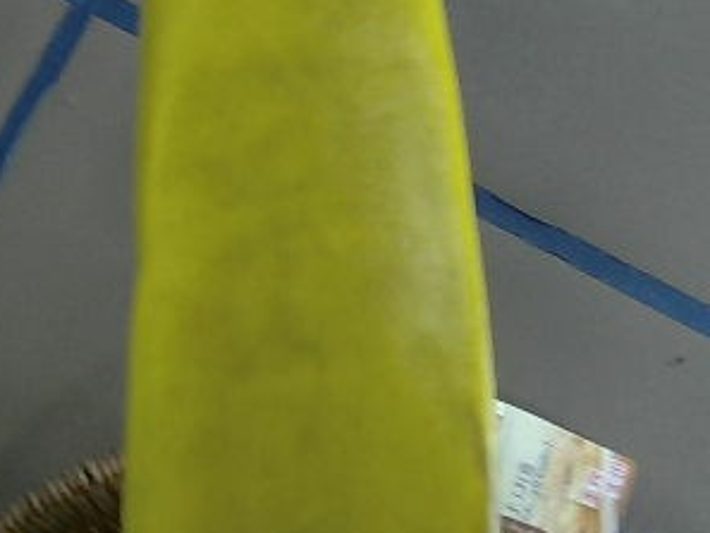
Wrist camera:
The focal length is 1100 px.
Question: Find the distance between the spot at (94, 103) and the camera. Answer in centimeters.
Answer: 38.9

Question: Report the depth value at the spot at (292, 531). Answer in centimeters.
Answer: 12.5

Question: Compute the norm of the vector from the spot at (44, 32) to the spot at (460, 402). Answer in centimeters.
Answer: 30.2

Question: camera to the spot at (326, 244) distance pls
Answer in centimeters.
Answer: 13.0

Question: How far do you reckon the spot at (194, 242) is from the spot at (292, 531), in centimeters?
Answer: 3.7

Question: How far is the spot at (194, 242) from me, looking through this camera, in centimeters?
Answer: 13.4

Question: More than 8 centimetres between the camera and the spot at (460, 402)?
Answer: yes

